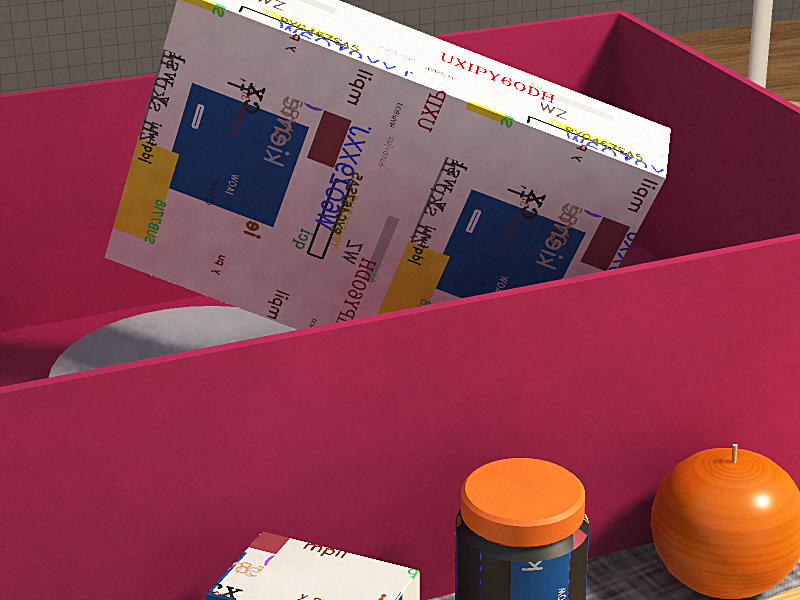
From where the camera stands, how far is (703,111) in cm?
118.5

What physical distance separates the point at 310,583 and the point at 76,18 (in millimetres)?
3294

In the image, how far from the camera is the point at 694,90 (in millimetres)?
1191

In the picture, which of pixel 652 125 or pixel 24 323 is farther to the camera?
pixel 24 323

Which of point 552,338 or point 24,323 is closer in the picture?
point 552,338

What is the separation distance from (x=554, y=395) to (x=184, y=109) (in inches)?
10.64

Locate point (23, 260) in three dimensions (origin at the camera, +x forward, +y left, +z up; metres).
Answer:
(1.172, 0.255, 0.027)

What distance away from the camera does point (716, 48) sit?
4368mm

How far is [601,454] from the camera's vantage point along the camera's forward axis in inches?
36.07

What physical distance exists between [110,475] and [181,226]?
0.840 ft

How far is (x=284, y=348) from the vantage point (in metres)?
0.814

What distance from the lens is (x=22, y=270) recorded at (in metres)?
1.175

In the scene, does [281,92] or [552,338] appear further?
[281,92]

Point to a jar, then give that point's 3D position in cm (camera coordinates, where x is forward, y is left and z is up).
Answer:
(521, 533), at (80.1, -5.6, -10.8)

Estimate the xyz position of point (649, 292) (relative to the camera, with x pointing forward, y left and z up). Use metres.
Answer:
(0.884, -0.127, 0.004)

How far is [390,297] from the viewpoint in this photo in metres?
1.035

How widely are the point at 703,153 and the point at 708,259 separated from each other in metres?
0.319

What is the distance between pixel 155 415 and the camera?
80.3 centimetres
